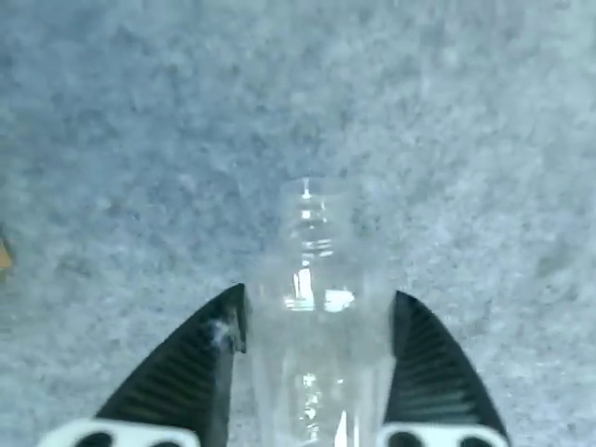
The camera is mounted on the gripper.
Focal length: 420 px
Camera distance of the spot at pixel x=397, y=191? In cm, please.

12.4 cm

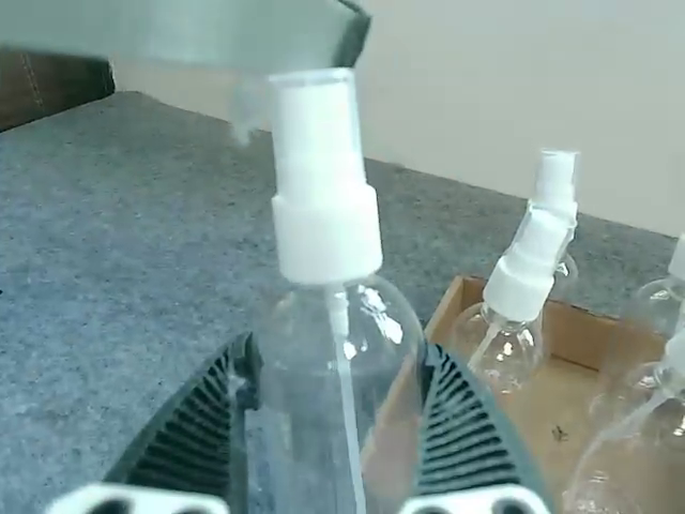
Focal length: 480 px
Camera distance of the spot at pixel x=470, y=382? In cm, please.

10.1 cm

